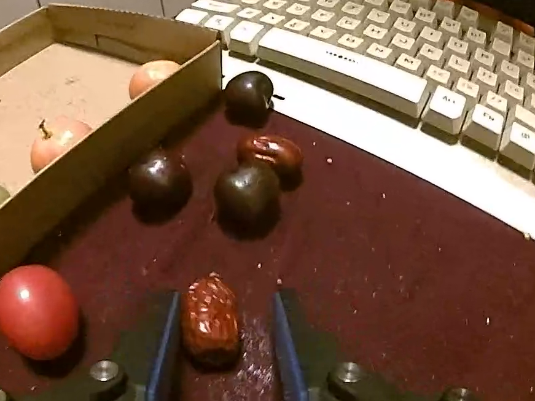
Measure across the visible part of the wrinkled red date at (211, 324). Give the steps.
Real size ≈ 3.2 cm
Endpoints: (208, 274), (214, 369)
Size in pixels = √((214 - 208)² + (369 - 274)²) = 95 px
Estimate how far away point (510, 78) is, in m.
0.168
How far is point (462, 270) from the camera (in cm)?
13.2
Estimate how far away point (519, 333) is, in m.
0.110
